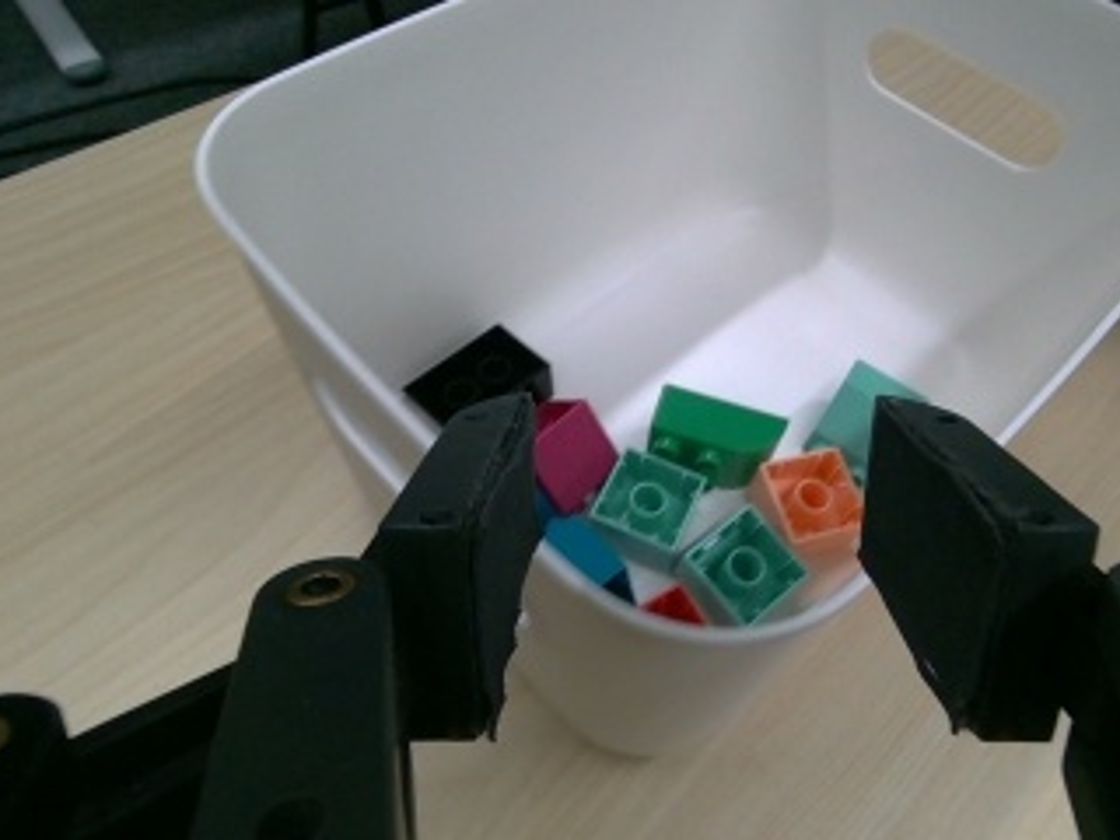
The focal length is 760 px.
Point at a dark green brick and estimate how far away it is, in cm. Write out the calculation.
Location: (715, 432)
Opposite edges: (653, 424), (763, 458)
Apparent size = √((763 − 653)² + (458 − 424)²) = 115 px
Real size ≈ 4.1 cm
Distance from the camera = focal length × real size ÷ apparent size = 760 × 4.1 ÷ 115 = 27.1 cm
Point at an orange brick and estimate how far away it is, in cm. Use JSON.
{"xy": [810, 495], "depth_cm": 26.6}
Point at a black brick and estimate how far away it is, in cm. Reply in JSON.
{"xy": [477, 372], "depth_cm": 29.0}
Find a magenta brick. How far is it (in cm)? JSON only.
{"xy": [575, 453], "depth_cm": 27.1}
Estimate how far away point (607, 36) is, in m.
0.26
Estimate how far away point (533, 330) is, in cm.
32.3
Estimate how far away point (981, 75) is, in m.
0.48
